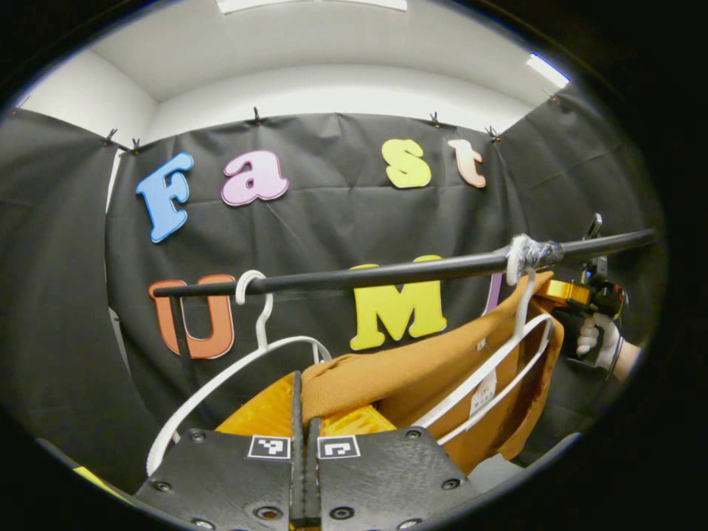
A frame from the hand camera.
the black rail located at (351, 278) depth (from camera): 7 in
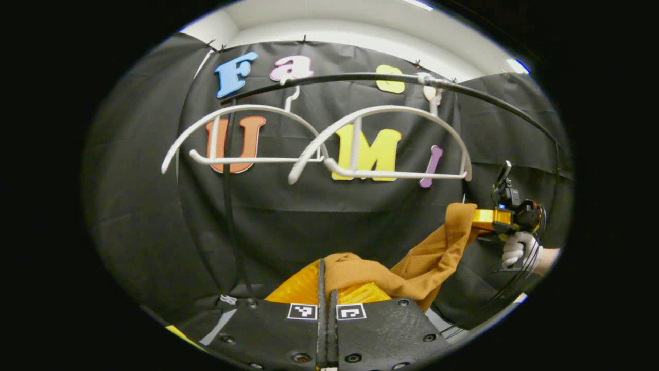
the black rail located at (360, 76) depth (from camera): 7 in
